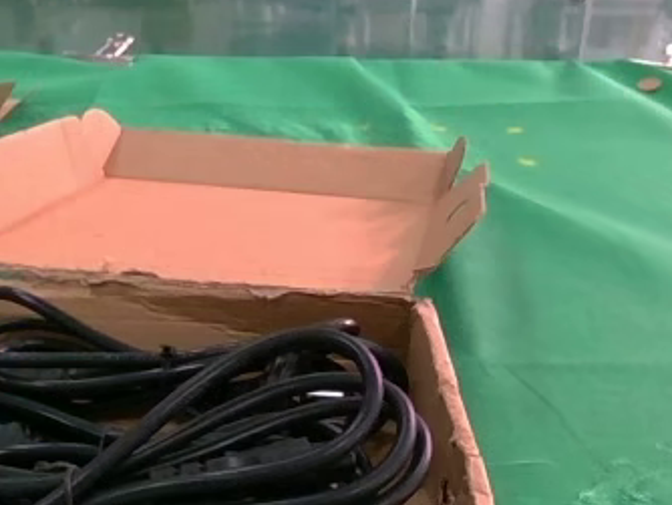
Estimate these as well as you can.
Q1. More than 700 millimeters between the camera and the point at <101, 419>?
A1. nope

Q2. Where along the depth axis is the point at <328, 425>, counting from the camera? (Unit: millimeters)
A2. 279 millimeters

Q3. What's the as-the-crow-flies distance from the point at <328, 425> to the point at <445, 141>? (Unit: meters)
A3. 0.324 meters

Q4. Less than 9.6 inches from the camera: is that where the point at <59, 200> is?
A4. nope

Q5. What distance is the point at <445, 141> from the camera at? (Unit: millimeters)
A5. 560 millimeters

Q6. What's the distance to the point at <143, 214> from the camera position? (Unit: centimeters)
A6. 46.2 centimeters

